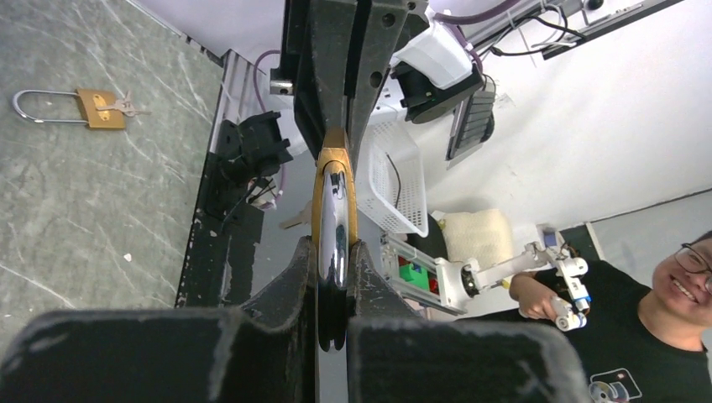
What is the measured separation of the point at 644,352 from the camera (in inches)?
31.95

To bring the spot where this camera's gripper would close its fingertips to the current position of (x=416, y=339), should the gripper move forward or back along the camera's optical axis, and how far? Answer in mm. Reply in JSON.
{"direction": "back", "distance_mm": 116}

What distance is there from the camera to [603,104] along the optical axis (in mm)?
1230

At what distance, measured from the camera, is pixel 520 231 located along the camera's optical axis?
2.18m

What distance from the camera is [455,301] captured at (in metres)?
1.12

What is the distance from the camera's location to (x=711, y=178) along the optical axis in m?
1.80

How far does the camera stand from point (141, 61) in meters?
0.58

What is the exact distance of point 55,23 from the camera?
49.8 centimetres

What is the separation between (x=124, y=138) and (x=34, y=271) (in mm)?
212

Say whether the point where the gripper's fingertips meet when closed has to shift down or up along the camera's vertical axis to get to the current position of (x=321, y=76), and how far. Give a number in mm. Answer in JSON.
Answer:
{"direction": "up", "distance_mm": 89}

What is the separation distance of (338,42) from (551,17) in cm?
68.6

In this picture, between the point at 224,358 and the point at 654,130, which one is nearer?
the point at 224,358

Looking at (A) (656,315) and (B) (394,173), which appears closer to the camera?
(A) (656,315)

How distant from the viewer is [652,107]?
4.128 ft

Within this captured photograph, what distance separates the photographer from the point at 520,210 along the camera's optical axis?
1.96 meters

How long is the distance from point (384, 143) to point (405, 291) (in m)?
0.45

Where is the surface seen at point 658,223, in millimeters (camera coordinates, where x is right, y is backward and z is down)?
(1753, -2069, 115)

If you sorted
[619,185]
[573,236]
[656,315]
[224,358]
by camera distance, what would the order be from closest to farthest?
[224,358] → [656,315] → [619,185] → [573,236]

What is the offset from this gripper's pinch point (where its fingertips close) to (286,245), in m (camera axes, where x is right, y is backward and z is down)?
(-0.124, -0.542, 0.062)

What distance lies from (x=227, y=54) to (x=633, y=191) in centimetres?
203.9

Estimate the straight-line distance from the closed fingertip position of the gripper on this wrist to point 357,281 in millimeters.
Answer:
53

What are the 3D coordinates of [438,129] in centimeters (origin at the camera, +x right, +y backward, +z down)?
(28.2, -122.1, -24.9)

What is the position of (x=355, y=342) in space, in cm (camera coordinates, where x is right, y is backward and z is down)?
(0.0, -3.3, 1.3)

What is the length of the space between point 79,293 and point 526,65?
3.740 ft

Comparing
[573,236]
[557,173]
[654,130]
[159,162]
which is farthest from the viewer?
[573,236]

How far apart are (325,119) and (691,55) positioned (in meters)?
1.38

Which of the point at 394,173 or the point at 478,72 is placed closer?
the point at 478,72
